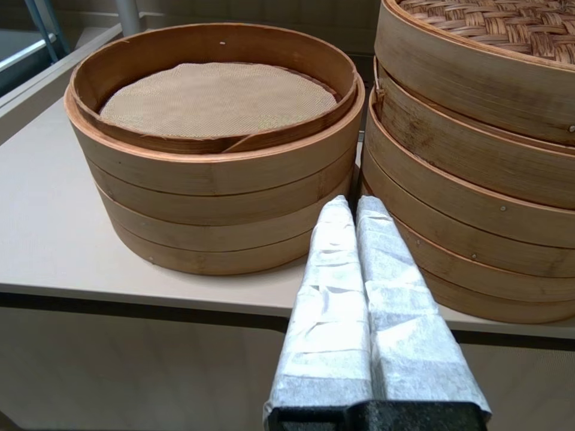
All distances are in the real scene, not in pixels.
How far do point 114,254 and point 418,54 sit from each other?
0.948 feet

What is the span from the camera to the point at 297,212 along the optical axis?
0.318 m

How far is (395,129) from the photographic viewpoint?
0.901 ft

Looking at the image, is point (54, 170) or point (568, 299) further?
point (54, 170)

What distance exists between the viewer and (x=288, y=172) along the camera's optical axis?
0.287m

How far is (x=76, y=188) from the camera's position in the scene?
402mm

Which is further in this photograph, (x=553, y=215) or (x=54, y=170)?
(x=54, y=170)

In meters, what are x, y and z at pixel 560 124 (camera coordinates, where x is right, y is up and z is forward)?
(0.152, 0.051, 0.202)

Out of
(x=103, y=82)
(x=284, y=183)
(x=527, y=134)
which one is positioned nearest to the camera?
(x=527, y=134)

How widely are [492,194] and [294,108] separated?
0.220 meters

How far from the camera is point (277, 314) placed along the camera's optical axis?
12.32 inches

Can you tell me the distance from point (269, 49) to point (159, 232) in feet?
0.891

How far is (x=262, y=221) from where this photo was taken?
305mm

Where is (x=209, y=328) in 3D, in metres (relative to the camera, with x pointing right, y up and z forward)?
(-0.067, -0.099, 0.342)

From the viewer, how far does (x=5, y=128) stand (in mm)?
485

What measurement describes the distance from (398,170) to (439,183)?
0.036 meters

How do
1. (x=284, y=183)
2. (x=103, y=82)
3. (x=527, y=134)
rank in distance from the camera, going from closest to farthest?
(x=527, y=134)
(x=284, y=183)
(x=103, y=82)

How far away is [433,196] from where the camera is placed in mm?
258

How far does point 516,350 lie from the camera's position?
31.6 centimetres

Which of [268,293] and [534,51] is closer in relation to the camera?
[534,51]

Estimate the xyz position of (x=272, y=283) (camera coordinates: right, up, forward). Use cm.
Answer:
(-1.2, -5.8, 32.9)

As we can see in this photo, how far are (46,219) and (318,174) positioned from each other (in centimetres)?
25.7

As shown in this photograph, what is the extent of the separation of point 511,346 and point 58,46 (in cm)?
79.4
